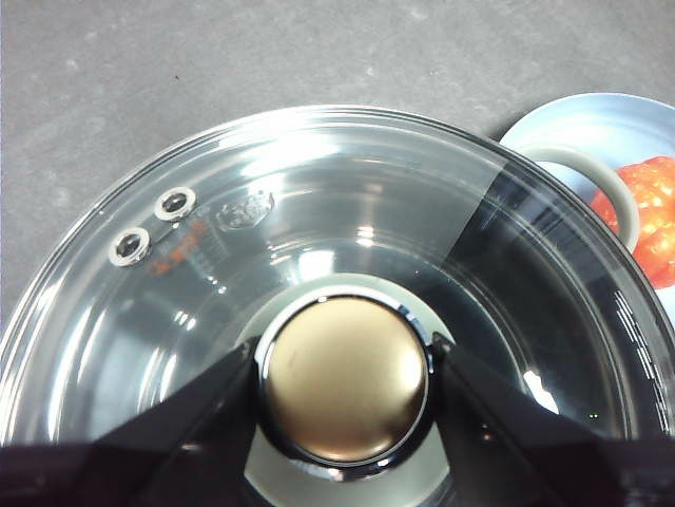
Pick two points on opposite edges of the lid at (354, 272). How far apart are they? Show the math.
Physical size ≈ 20.8 cm
Edge pixels: (36, 276), (639, 270)
Size in pixels = √((639 − 36)² + (276 − 270)²) = 603 px
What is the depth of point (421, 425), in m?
0.109
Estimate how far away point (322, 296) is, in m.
0.116
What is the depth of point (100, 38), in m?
0.411
